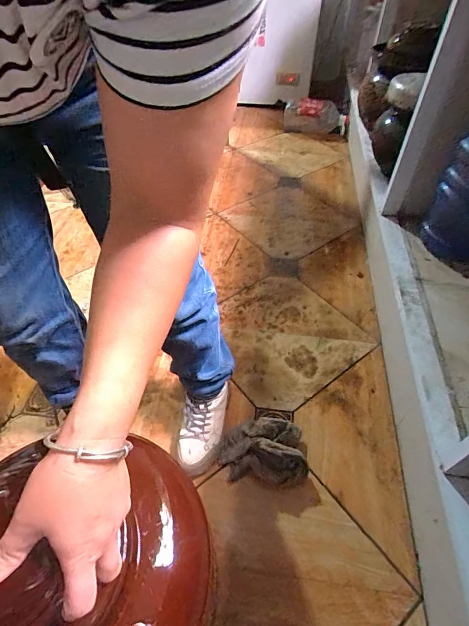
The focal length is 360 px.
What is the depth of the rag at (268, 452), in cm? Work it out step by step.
Endpoints: (217, 458), (306, 458)
True size ≈ 21.6 cm
Size in pixels = 306 − 217 = 89 px
Distance from the camera = focal length × true size / size in pixels = 360 × 21.6 / 89 = 87.4 cm
